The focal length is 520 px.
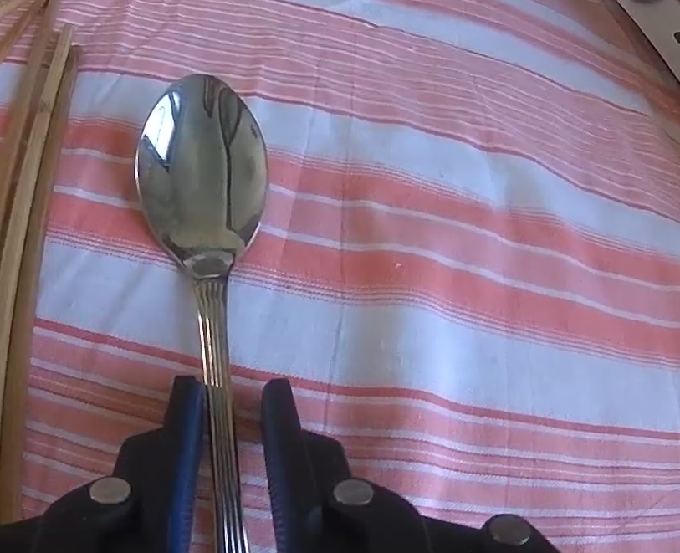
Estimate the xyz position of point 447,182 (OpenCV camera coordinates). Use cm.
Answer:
(4.0, -3.4, 18.6)

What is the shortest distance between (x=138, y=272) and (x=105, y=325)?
19 mm

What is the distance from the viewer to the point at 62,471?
0.337ft

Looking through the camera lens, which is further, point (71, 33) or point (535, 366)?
point (71, 33)

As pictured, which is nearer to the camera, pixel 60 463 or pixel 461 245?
pixel 60 463

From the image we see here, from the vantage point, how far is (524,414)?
0.144 m

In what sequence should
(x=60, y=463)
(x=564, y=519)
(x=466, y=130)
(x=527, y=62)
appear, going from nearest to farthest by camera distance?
(x=60, y=463)
(x=564, y=519)
(x=466, y=130)
(x=527, y=62)

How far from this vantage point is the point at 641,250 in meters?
0.199

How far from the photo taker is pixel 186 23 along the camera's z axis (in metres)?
0.206

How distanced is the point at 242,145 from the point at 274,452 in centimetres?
9.8

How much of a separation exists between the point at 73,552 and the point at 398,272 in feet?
0.399

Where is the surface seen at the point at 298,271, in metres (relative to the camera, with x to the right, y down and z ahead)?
(-0.012, -0.001, 0.151)

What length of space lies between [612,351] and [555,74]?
0.563ft

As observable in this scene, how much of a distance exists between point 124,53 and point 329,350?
15.0 centimetres

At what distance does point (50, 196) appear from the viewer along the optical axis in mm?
142

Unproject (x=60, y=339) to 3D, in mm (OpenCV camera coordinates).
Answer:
(-72, 17, 120)

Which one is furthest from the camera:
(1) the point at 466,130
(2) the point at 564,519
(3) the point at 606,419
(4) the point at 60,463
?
(1) the point at 466,130

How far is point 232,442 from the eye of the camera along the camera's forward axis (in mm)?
118

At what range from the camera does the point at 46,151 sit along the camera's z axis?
150mm

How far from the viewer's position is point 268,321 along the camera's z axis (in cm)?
14.0

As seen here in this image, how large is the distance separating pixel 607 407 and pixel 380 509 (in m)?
0.115

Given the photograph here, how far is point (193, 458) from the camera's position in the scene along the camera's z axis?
89 millimetres

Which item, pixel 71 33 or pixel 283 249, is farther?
pixel 71 33
